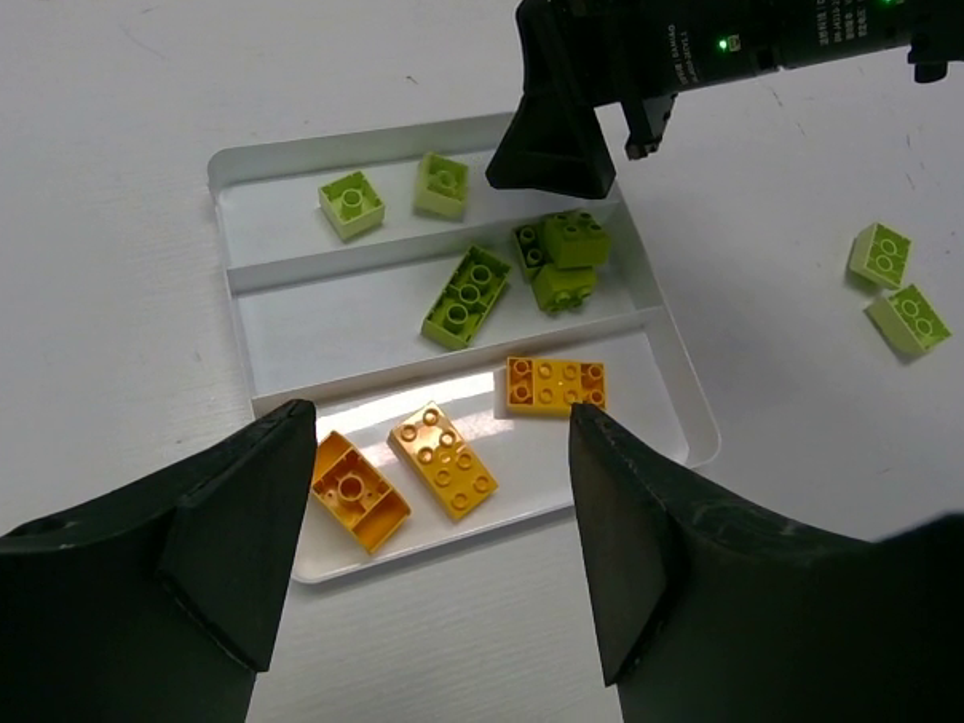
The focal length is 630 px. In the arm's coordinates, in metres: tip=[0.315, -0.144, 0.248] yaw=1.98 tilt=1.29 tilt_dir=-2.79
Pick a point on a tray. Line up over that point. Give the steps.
Tray: pixel (331, 312)
Going straight down, the gripper lands at: (376, 524)
Gap right in the image ≈ -0.036 m
Gap up in the image ≈ 0.131 m
Image right, in the arm's axes = (cos(yaw), sin(yaw)) = (cos(1.98), sin(1.98)) = (-0.398, 0.917)
Image up, in the arm's axes = (-sin(yaw), cos(yaw)) = (-0.917, -0.398)
Move = gap right · image right + gap up · image up = -0.036 · (-0.398, 0.917) + 0.131 · (-0.917, -0.398) = (-0.106, -0.085) m
Target = tip + move = (0.315, -0.144) + (-0.106, -0.085) = (0.209, -0.229) m
Distance to move = √((-0.106)² + (-0.085)²) = 0.136 m
Lined up before the move (within 0.02 m)? 0.136 ≥ 0.02, so no
